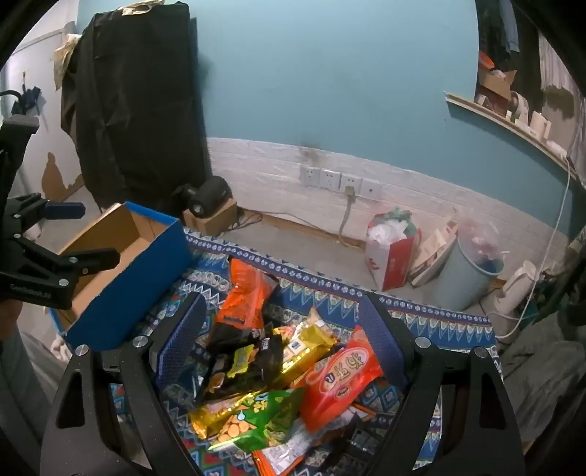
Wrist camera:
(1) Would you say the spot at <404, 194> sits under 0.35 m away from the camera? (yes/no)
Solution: no
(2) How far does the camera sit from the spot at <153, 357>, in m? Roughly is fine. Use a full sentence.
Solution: The spot at <153, 357> appears at a camera distance of 0.06 m.
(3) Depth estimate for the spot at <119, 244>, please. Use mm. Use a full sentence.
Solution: From the lens, the spot at <119, 244> is about 466 mm away.
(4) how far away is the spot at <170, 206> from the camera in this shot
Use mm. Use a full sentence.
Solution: Measured from the camera, the spot at <170, 206> is 958 mm away.
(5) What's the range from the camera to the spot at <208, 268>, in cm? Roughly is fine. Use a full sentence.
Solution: The range from the camera to the spot at <208, 268> is 42 cm.
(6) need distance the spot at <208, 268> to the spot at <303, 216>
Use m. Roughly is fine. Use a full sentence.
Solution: The distance separating the spot at <208, 268> and the spot at <303, 216> is roughly 0.70 m.
